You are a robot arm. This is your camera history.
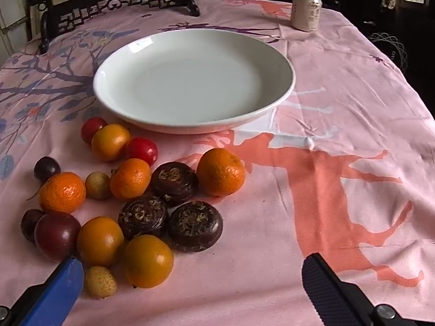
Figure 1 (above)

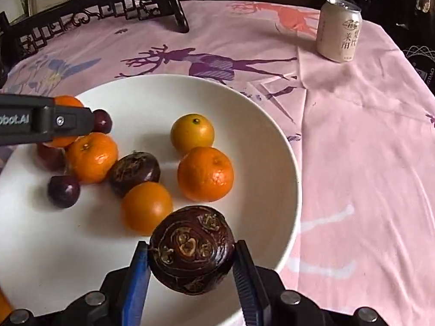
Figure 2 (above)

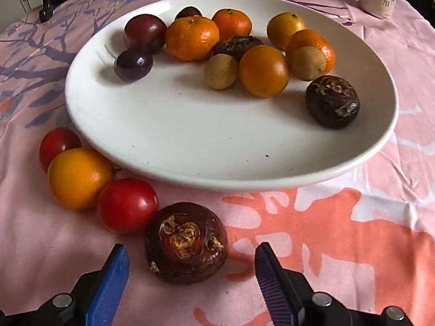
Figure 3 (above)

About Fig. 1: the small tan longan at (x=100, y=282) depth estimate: 166mm.
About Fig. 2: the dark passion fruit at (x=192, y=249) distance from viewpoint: 108mm.
